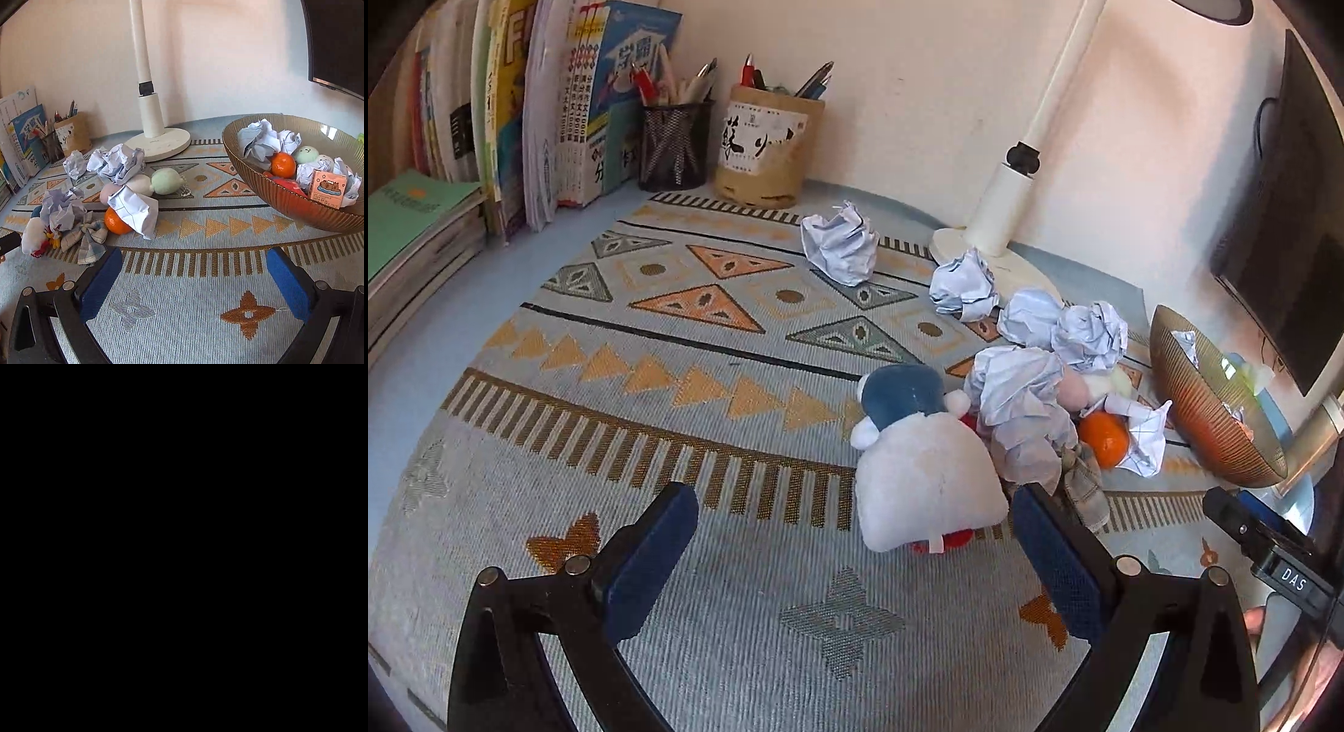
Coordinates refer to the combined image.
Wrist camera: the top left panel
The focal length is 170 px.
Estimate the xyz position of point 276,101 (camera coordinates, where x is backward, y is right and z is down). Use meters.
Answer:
(-0.369, 0.241, -0.218)

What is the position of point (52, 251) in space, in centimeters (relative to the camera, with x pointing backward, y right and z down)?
(-17.4, -18.1, 8.8)

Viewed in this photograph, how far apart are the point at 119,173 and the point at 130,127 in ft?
1.02

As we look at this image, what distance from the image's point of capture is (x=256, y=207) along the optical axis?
196 millimetres

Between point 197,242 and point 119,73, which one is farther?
point 119,73

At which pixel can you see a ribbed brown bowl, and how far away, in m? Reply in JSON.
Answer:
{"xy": [331, 218], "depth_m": 0.091}

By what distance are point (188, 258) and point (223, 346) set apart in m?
0.09

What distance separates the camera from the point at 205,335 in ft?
0.30

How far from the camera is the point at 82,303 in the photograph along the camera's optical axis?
51 millimetres

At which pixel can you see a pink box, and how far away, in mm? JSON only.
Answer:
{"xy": [328, 188], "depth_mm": 135}

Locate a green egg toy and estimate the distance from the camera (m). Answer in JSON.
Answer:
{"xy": [164, 182], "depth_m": 0.214}

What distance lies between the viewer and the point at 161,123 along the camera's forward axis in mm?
383

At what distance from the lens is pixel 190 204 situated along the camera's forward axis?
0.22 meters

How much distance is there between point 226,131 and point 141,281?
0.20 meters

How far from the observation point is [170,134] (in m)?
0.39

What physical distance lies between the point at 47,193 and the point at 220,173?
0.25m

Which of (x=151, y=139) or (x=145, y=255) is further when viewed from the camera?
(x=151, y=139)

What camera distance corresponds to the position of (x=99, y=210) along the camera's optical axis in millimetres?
230

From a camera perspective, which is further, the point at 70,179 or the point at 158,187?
the point at 70,179

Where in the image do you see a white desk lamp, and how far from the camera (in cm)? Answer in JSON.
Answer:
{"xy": [154, 136], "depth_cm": 38.7}

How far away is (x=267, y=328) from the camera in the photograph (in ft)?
0.28
